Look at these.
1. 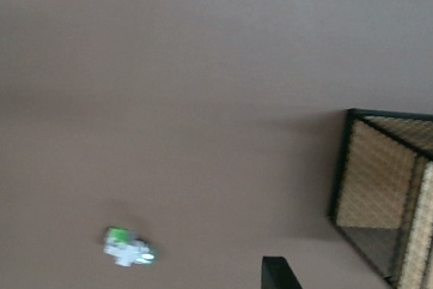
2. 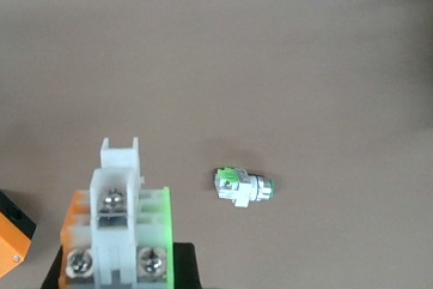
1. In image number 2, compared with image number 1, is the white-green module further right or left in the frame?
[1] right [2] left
[1]
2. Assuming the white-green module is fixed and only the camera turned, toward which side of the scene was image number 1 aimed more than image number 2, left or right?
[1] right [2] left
[1]
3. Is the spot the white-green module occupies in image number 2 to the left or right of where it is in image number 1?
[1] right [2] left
[1]
